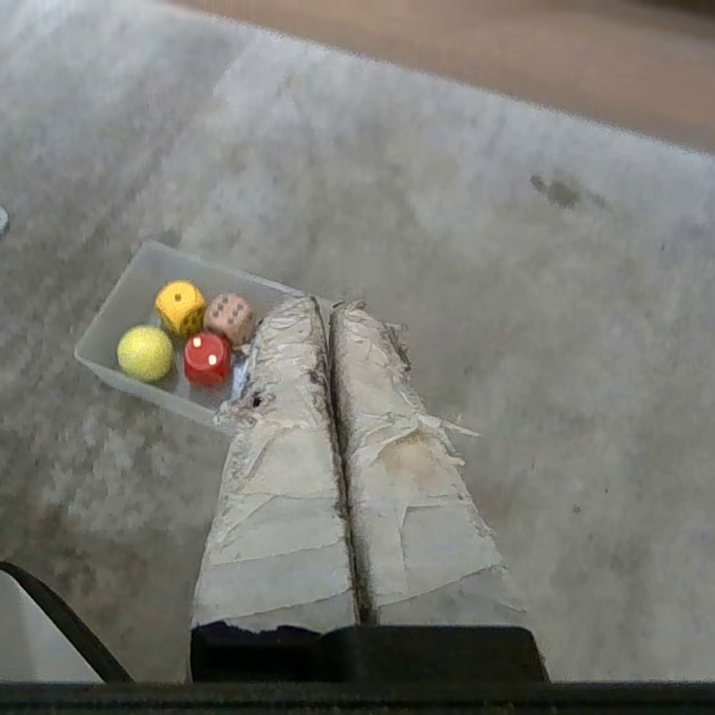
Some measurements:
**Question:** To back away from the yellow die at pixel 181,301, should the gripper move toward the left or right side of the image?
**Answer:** right

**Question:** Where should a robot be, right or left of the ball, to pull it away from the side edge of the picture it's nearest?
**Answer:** right

